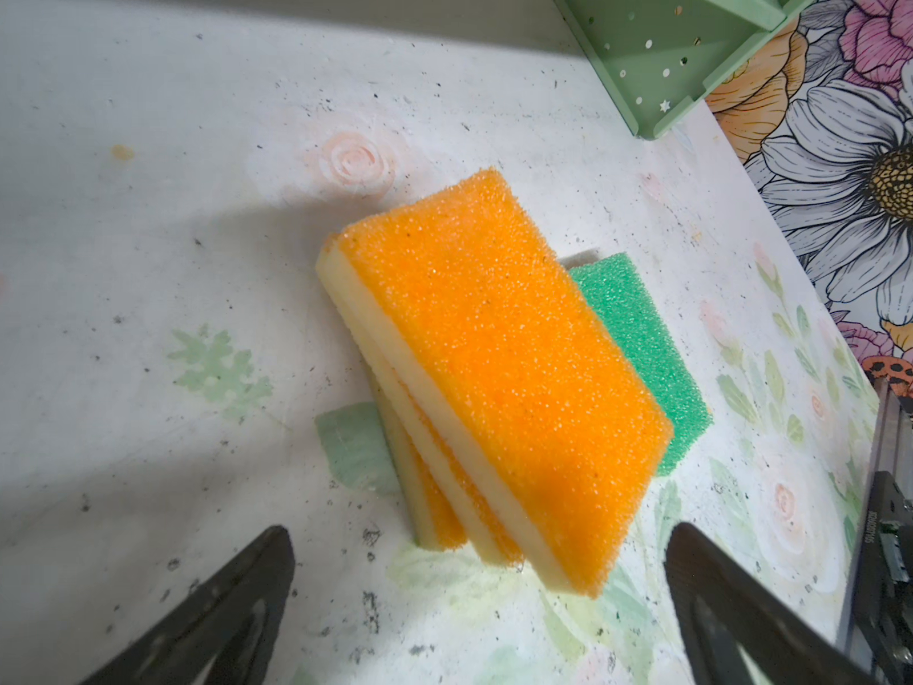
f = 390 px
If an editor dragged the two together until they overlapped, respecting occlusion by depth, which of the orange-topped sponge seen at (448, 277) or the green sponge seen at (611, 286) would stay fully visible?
The orange-topped sponge
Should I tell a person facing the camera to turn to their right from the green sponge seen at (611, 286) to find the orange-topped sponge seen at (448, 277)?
Yes
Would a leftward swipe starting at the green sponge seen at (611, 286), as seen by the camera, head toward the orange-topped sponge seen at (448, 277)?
Yes
